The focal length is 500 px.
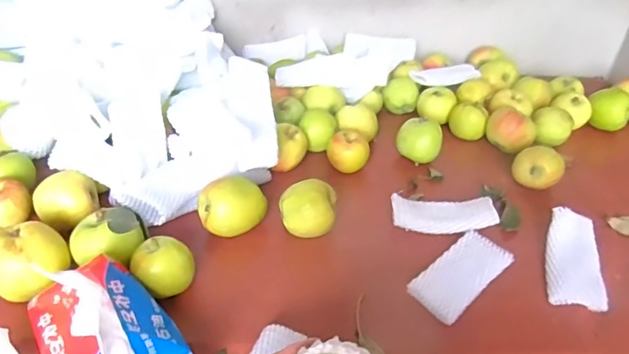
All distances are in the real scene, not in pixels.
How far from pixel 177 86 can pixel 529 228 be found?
49.1 centimetres

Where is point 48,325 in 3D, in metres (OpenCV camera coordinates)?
(-0.233, 0.130, 0.436)

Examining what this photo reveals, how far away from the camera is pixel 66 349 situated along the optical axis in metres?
0.41

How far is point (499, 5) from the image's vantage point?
2.846 feet

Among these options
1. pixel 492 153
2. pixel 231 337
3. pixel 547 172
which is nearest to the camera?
pixel 231 337

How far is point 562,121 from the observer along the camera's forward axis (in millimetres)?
710

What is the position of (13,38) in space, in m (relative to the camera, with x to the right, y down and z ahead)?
(-0.478, -0.220, 0.791)

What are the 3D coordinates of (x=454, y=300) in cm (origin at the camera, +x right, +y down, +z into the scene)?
(13.8, 12.2, 49.0)

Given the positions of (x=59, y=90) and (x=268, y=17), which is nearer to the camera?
(x=59, y=90)

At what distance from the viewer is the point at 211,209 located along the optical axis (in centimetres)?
53.7

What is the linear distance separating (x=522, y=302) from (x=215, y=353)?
1.011 feet

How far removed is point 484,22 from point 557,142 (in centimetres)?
28.7

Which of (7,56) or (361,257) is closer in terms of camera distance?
(361,257)

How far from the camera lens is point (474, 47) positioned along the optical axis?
3.002ft

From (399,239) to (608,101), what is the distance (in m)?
0.42

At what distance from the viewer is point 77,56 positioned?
0.72m

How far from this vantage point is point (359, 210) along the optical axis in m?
0.63

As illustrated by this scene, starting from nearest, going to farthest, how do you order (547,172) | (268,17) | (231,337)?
1. (231,337)
2. (547,172)
3. (268,17)

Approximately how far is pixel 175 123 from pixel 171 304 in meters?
0.23

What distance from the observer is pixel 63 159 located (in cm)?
58.4

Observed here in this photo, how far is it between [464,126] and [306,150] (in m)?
0.25

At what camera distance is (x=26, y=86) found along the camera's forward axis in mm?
699
